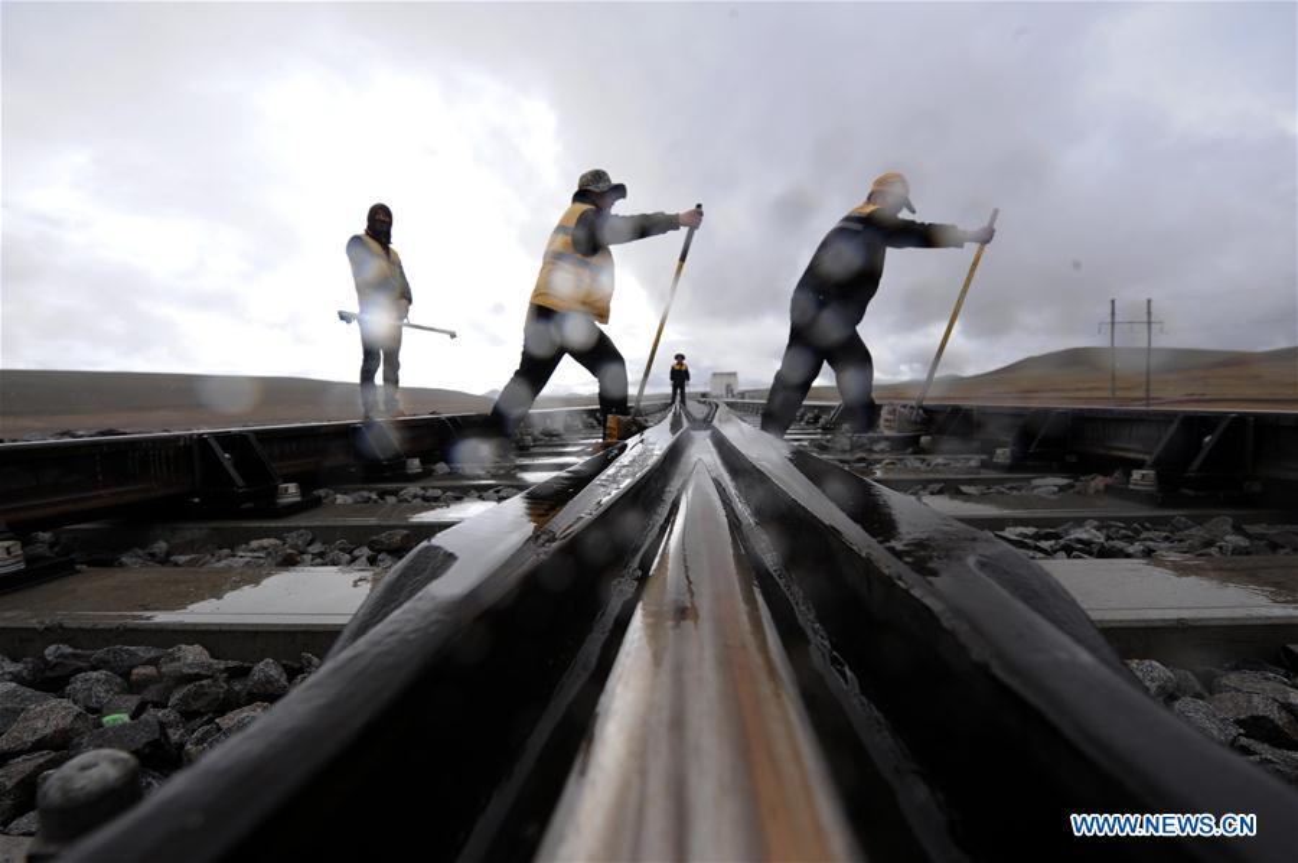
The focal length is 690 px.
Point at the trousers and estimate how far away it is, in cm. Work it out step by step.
Position in the image: (812, 355)
Edge pixels: (782, 436), (834, 305)
Size in pixels = sqrt((834 - 782)**2 + (436 - 305)**2) = 141 px
Physical size ~ 94.9 cm
Distance = focal length * physical size / size in pixels = 690 * 94.9 / 141 = 464.4 cm
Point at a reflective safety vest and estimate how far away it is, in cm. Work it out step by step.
Position in the image: (574, 273)
Edge pixels: (564, 212), (584, 312)
Size in pixels = sqrt((584 - 564)**2 + (312 - 212)**2) = 102 px
Physical size ~ 56.2 cm
Distance = focal length * physical size / size in pixels = 690 * 56.2 / 102 = 380.2 cm
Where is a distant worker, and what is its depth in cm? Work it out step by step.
Position in the image: (579, 299)
Edge pixels: (509, 435), (622, 184)
Size in pixels = sqrt((622 - 509)**2 + (435 - 184)**2) = 275 px
Physical size ~ 154.2 cm
Distance = focal length * physical size / size in pixels = 690 * 154.2 / 275 = 386.9 cm
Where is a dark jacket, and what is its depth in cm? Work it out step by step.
Position in the image: (861, 260)
Edge pixels: (793, 302), (954, 225)
Size in pixels = sqrt((954 - 793)**2 + (302 - 225)**2) = 178 px
Physical size ~ 114.4 cm
Distance = focal length * physical size / size in pixels = 690 * 114.4 / 178 = 443.5 cm
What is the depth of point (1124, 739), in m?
1.049
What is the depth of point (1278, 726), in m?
1.494
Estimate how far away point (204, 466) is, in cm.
270.7
